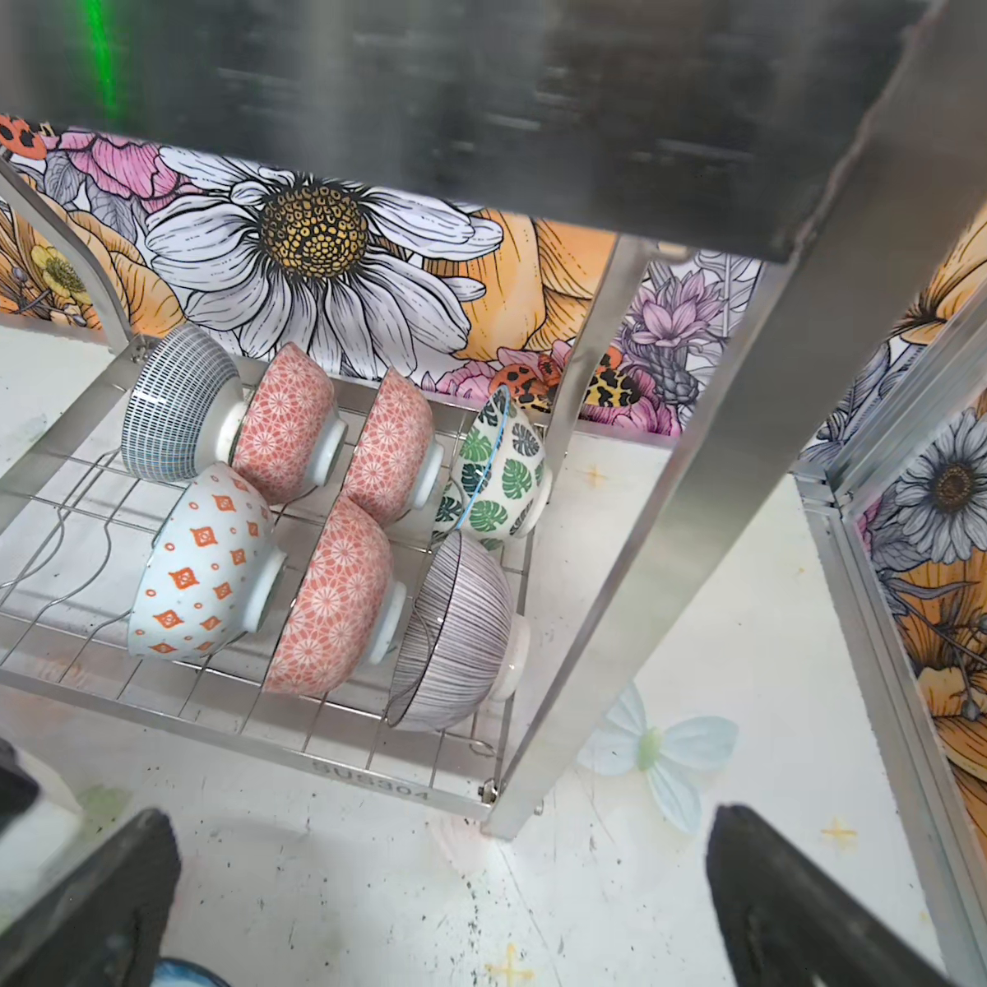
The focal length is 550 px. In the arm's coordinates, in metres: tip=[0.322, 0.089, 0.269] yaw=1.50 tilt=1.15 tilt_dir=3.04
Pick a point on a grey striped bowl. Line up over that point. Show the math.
Grey striped bowl: at (187, 392)
Where the gripper would land: (399, 950)
Offset right in the picture ≈ -0.159 m
Offset up in the picture ≈ 0.279 m
Picture right, in the arm's axes = (cos(yaw), sin(yaw)) = (cos(1.50), sin(1.50)) = (0.071, 0.997)
Picture up, in the arm's axes = (-sin(yaw), cos(yaw)) = (-0.997, 0.071)
Move = offset right × picture right + offset up × picture up = -0.159 × (0.071, 0.997) + 0.279 × (-0.997, 0.071) = (-0.289, -0.139) m
New position = tip + move = (0.322, 0.089) + (-0.289, -0.139) = (0.033, -0.050) m
Length of the move = √((-0.289)² + (-0.139)²) = 0.321 m
Lined up to begin with (within 0.02 m)? 0.321 ≥ 0.02, so no
